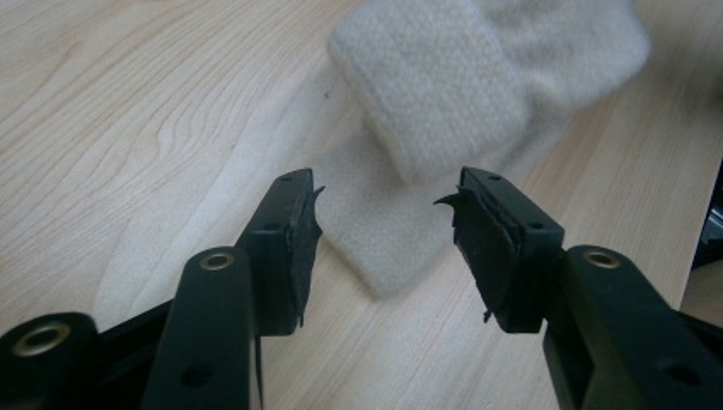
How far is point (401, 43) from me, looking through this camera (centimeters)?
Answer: 15.1 cm
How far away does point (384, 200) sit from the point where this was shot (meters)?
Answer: 0.200 m
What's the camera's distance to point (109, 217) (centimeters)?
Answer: 17.1 cm
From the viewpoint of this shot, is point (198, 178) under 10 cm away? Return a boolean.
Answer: False
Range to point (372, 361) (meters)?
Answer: 0.170 m
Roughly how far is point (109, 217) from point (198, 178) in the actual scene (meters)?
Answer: 0.043 m
